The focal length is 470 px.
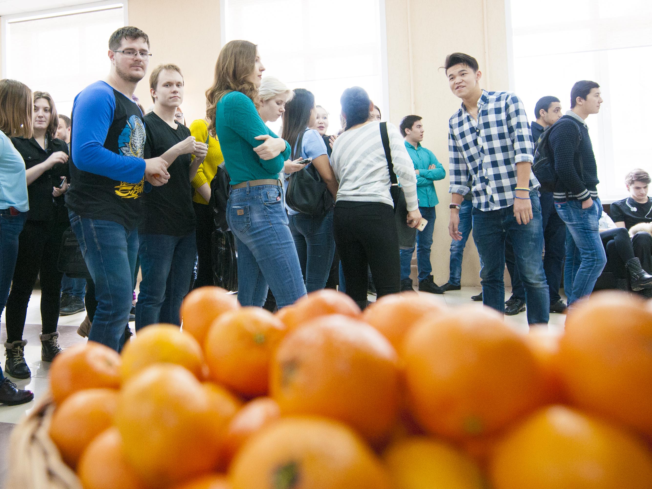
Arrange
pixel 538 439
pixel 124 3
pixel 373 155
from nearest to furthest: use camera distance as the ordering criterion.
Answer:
pixel 538 439, pixel 373 155, pixel 124 3

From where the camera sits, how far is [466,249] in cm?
490

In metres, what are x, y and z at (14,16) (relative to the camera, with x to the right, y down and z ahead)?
(-4.01, -2.94, 6.12)

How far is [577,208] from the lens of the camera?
2.53 m

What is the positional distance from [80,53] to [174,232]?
17.9 ft

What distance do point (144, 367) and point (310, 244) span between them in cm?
185

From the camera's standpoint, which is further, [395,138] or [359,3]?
[359,3]

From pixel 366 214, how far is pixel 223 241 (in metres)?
0.79

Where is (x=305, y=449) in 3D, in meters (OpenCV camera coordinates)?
(-0.01, 0.14, 0.31)

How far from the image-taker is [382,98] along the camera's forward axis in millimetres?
5215

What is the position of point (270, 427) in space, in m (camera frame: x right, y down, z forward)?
(-0.04, 0.14, 0.35)

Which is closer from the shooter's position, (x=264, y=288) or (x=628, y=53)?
(x=264, y=288)

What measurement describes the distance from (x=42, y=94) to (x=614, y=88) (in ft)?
17.9

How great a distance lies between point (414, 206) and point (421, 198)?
2.52 m

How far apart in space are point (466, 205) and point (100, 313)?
130 inches

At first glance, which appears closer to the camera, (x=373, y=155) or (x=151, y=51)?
(x=373, y=155)

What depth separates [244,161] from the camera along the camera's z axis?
1636 mm

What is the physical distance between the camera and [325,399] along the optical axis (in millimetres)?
355

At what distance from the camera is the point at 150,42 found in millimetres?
5739

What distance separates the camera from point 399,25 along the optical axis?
507 cm

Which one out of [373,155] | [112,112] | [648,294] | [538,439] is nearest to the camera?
[538,439]

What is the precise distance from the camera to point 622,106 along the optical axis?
5.14 m

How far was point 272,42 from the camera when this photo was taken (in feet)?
18.4
